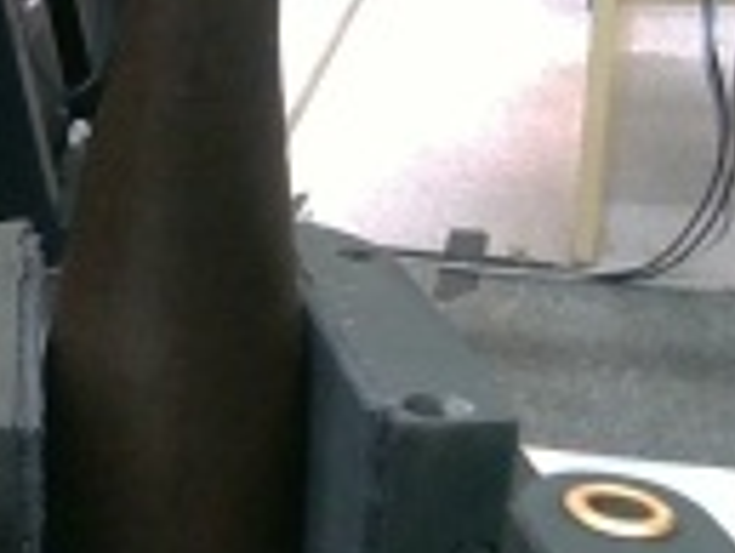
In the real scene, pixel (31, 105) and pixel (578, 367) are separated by sixty-eight centimetres, point to point.
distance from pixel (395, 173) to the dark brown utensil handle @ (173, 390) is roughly one hundred seventy-one centimetres
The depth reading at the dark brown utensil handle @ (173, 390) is nine centimetres.
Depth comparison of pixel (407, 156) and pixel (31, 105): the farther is pixel (407, 156).
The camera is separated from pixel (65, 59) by one hundred sixty-two centimetres.
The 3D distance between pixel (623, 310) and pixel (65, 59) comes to seventy-six centimetres.
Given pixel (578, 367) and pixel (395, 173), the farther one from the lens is pixel (395, 173).
